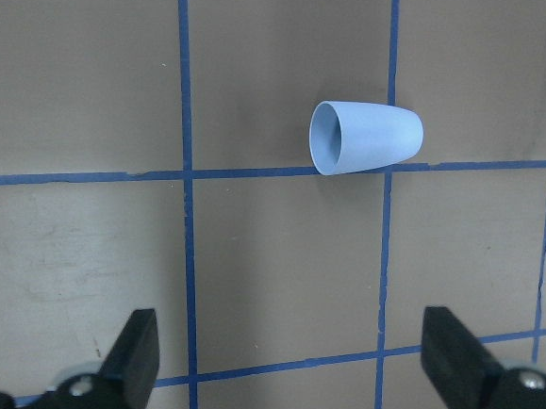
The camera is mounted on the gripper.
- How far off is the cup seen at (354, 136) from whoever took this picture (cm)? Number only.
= 43.3
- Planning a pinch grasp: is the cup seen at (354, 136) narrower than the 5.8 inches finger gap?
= Yes
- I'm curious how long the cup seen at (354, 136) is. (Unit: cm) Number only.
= 12.0
